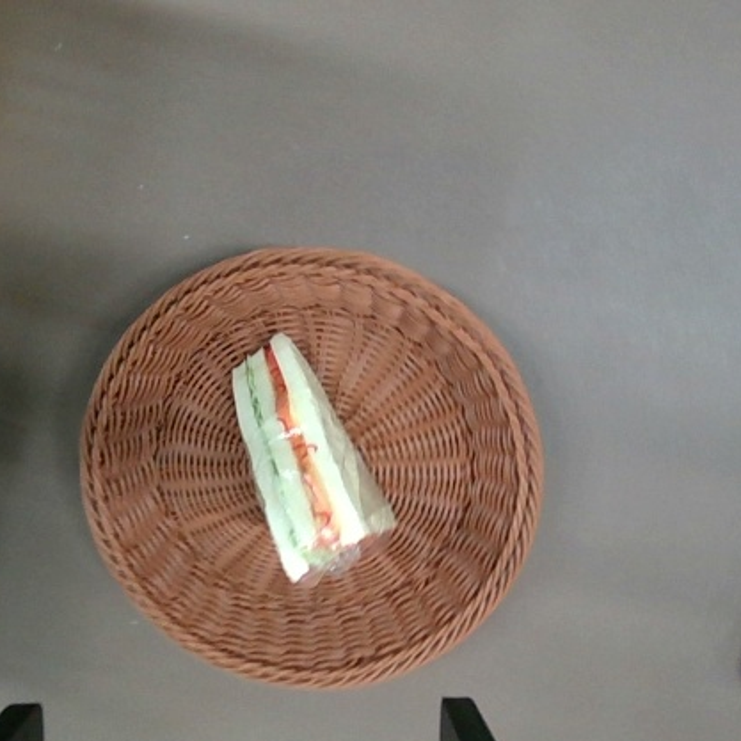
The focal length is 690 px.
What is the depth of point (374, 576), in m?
0.496
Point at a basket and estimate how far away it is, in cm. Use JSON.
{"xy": [425, 390], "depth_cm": 45.9}
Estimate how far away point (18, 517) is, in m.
0.509
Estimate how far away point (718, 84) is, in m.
0.417
